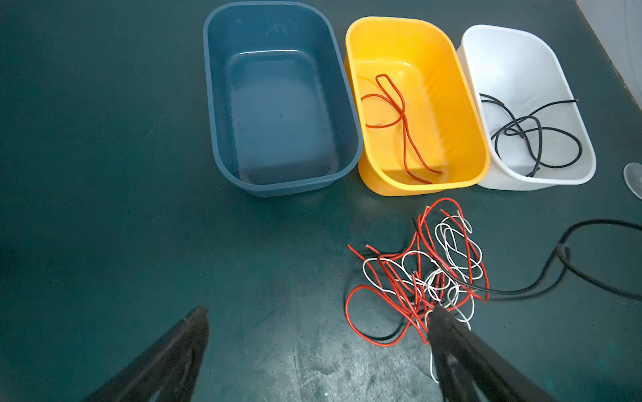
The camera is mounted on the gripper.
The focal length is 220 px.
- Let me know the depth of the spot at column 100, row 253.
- 24.6 cm.
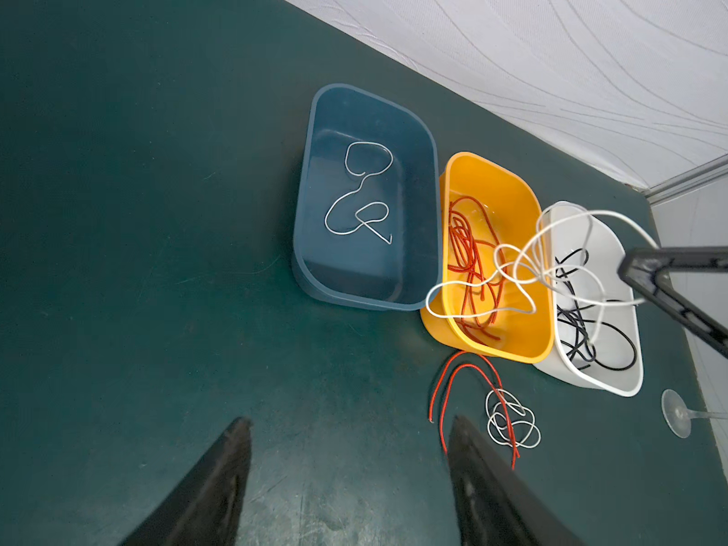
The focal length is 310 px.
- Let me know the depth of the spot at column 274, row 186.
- 34.8 cm.
